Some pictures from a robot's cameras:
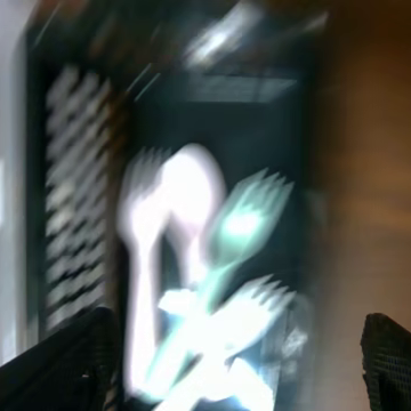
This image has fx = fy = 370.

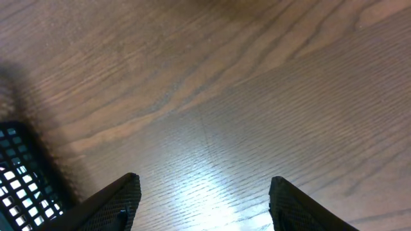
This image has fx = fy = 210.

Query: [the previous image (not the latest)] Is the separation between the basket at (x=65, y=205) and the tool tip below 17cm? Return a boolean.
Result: True
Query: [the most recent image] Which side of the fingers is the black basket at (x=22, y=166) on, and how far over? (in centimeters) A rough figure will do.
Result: 22cm to the left.
